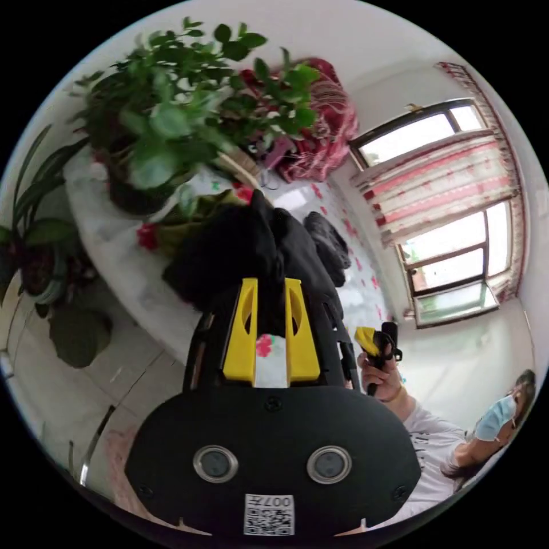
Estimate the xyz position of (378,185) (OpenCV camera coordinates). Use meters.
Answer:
(1.442, -1.343, 1.760)

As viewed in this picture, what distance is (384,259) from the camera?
8.222ft

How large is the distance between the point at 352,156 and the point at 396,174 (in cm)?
69.2

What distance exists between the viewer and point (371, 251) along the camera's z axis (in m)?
2.529

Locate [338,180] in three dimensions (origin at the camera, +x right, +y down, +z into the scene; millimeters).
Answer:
(961, -1554, 2117)

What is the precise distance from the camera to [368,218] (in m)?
2.243

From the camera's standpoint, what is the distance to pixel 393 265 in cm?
248.9

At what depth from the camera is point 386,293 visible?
9.331ft

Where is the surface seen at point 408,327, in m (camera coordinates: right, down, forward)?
(3.005, 1.082, 2.852)

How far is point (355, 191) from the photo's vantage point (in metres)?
2.089

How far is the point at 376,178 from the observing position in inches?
66.72

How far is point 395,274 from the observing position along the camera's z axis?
2551mm

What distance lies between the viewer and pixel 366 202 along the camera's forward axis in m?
2.107
